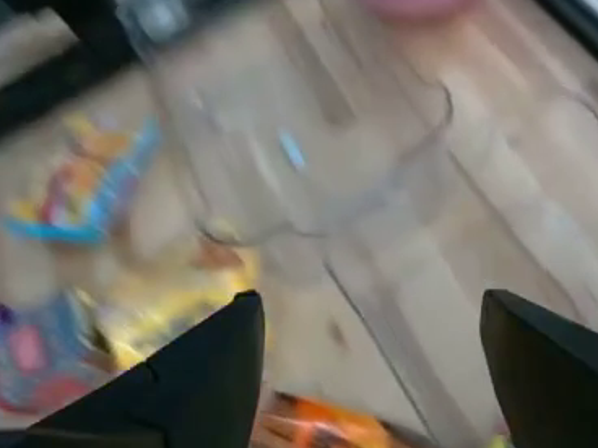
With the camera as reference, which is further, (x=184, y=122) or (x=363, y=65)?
(x=184, y=122)

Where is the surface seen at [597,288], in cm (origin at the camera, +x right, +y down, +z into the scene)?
(19.4, 4.2, 32.9)

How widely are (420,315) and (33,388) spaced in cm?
27.9

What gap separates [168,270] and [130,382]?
1.096 feet

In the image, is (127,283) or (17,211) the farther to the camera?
(17,211)

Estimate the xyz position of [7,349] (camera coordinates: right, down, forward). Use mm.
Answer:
(-216, 94, 405)

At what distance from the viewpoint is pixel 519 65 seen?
0.42m

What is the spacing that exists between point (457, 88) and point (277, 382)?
27.7cm

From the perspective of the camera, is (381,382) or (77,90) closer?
(381,382)

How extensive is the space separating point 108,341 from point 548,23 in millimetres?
433

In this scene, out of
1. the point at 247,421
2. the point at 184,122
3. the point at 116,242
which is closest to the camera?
the point at 247,421

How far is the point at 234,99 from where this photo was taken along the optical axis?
0.51 m

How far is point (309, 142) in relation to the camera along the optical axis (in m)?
0.46

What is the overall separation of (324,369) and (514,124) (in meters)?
0.24

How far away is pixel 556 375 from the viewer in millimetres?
81

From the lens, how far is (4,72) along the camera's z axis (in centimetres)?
64.2

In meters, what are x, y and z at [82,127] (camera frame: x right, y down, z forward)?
(-0.195, -0.087, 0.493)

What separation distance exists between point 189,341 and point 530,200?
13.51 inches

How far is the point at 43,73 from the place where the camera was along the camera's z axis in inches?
23.46

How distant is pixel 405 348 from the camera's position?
353 millimetres

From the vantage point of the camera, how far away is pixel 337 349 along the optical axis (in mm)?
368

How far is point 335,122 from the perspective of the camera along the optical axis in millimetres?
459

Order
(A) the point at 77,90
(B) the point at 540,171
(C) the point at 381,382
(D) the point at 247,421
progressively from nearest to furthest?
(D) the point at 247,421, (C) the point at 381,382, (B) the point at 540,171, (A) the point at 77,90
